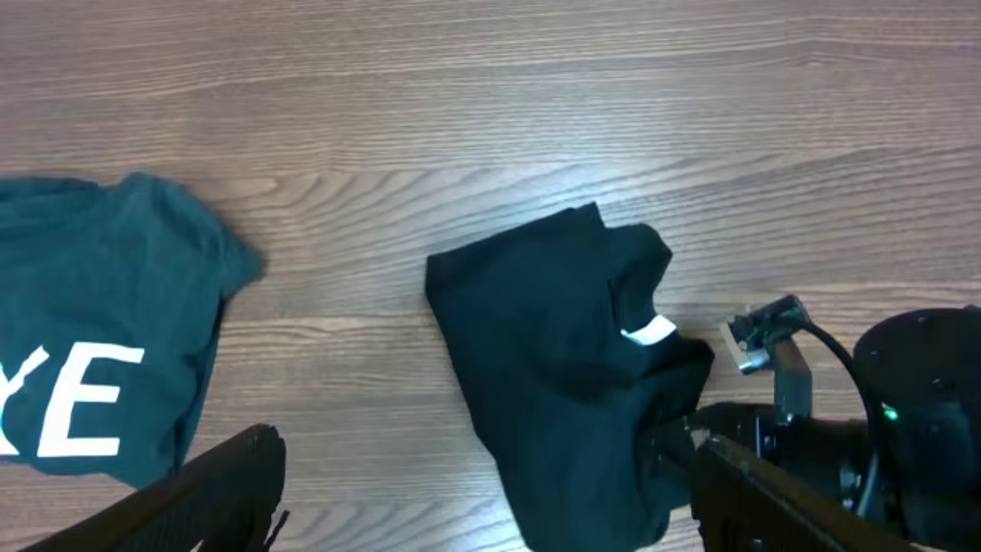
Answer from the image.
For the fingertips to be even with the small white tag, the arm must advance 285 mm.
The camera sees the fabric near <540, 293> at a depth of 419 mm.
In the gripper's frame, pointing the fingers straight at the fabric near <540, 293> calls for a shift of 40 mm to the right and 124 mm down.
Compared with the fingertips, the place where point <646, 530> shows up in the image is lower.
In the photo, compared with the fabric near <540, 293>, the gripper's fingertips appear lower.
